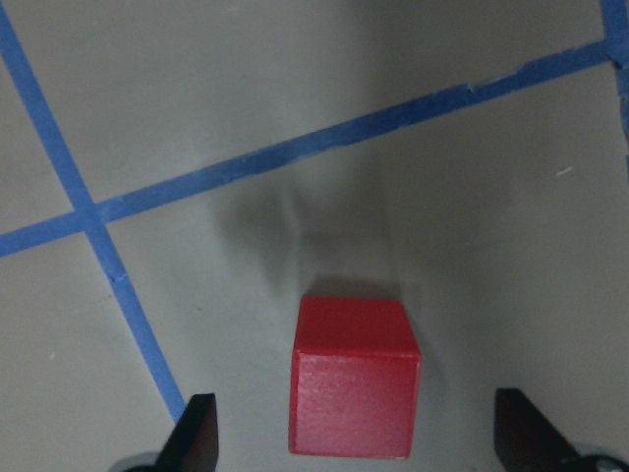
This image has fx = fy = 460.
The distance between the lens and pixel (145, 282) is twenty-one centimetres.
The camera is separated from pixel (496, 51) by eighteen centimetres.
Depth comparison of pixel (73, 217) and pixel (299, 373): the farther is pixel (73, 217).
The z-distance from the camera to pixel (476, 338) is twenty-two centimetres.
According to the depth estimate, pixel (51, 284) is twenty-one centimetres from the camera.
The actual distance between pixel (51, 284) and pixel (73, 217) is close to four centimetres.
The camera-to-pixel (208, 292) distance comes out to twenty-one centimetres.
